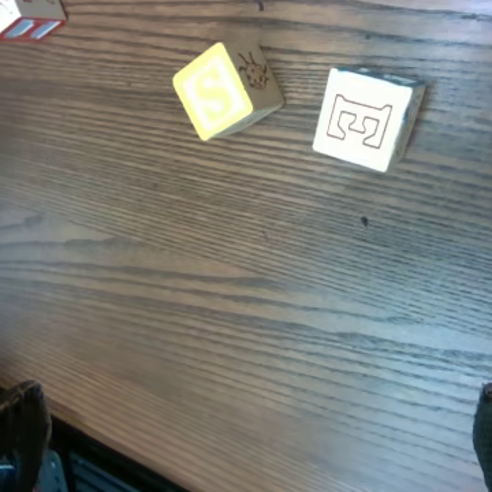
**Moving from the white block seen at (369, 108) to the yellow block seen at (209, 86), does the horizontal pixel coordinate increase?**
no

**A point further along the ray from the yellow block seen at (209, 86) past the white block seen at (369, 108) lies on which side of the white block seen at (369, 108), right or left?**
right

